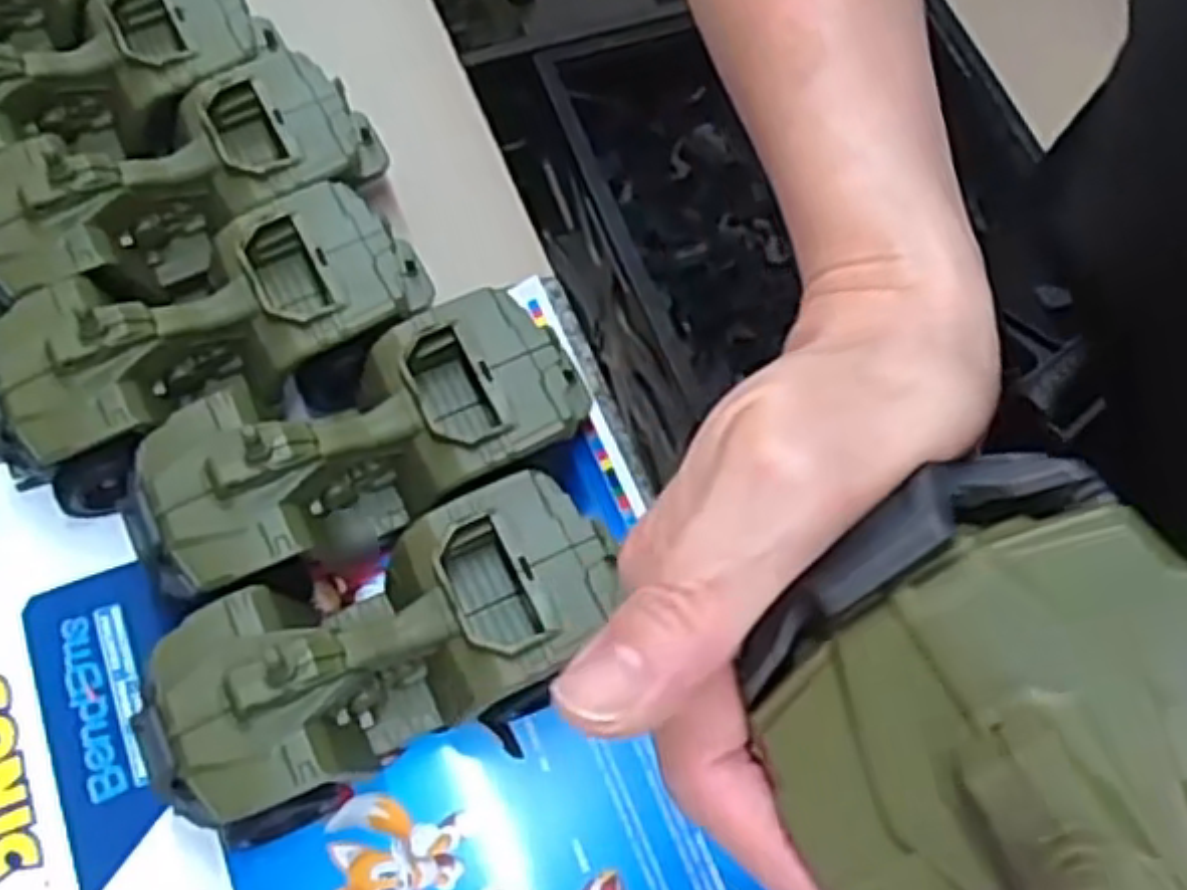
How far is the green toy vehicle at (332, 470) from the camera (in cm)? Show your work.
Edge pixels: (130, 535), (569, 362)
Actual size ~ 20.0 cm
Size in the image = sqrt((569 - 130)**2 + (535 - 362)**2) = 472 px
Focal length ~ 1140 px
Depth = focal length * actual size / size in the image = 1140 * 20.0 / 472 = 48.3 cm
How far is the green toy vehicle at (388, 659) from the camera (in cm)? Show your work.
Edge pixels: (149, 773), (606, 530)
Actual size ~ 20.4 cm
Size in the image = sqrt((606 - 149)**2 + (773 - 530)**2) = 518 px
Depth = focal length * actual size / size in the image = 1140 * 20.4 / 518 = 44.9 cm
